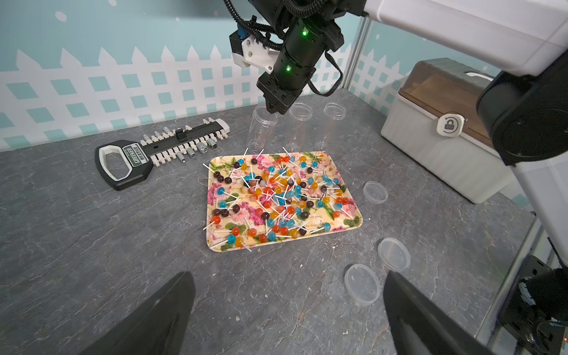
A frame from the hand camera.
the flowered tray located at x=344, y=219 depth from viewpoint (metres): 0.407
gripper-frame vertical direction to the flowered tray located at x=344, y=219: down
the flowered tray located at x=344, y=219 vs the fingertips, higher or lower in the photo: higher
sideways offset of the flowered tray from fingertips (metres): right: 0.118
